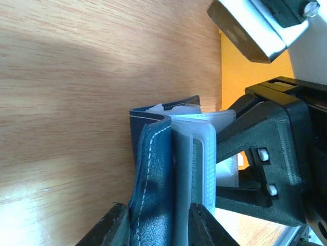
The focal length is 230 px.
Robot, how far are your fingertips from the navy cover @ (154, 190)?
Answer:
1.3 cm
